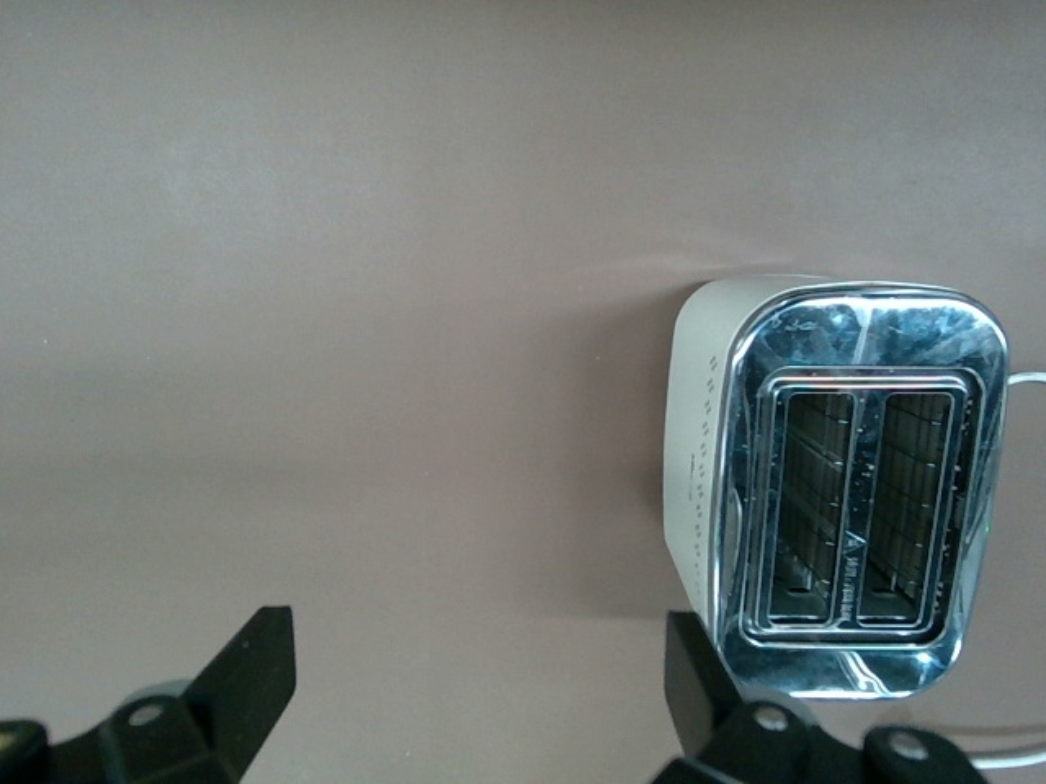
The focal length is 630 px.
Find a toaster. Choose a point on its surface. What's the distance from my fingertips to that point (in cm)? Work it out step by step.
Where the fingertips would meet: at (485, 625), depth ~ 16.4 cm
Toaster: at (834, 415), depth ~ 35.6 cm
Forward = object depth - fingertip depth = 35.6 - 16.4 = 19.2 cm
Right of the fingertips ~ 18.4 cm
Down from the fingertips ~ -4.8 cm
Total distance = sqrt(forward**2 + right**2 + down**2) = sqrt(19.2**2 + 18.4**2 + (-4.8)**2) = 27.0 cm
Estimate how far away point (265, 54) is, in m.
0.474
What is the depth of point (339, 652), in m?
0.582
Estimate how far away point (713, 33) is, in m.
0.463
